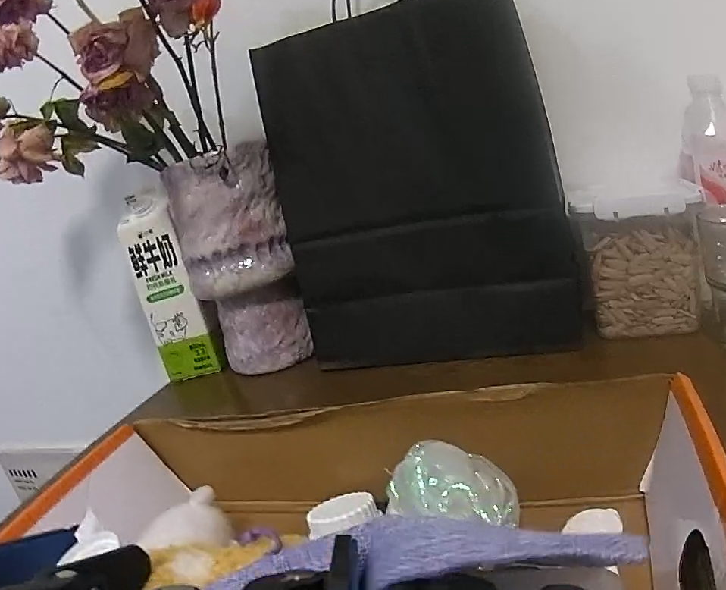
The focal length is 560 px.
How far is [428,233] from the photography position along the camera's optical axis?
1.601 ft

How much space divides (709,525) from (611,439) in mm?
95

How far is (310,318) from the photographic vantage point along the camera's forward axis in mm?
551

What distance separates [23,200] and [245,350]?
0.538m

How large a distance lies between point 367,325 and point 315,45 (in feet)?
0.879

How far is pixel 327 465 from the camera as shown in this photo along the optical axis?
1.003ft

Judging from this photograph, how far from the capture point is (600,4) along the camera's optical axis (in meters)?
0.467

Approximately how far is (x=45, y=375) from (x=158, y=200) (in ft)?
1.740

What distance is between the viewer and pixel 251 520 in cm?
32.5

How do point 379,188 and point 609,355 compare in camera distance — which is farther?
point 379,188

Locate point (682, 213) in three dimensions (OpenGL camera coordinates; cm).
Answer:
(25.7, 7.8, -40.6)

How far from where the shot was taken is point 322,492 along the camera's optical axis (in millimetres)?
314

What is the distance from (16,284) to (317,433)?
83.8cm

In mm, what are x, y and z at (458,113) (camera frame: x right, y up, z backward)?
(77, 153, -448)

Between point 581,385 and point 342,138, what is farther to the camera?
point 342,138

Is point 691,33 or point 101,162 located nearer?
point 691,33

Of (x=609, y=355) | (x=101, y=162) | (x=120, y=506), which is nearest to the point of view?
(x=120, y=506)

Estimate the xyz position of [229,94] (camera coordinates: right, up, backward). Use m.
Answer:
(-0.154, 0.242, -0.626)

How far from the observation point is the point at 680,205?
398 millimetres

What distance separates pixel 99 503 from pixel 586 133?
520 mm

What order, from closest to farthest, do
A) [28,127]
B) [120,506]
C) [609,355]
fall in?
1. [120,506]
2. [609,355]
3. [28,127]

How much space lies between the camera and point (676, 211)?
400 mm

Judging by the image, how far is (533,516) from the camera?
0.864ft
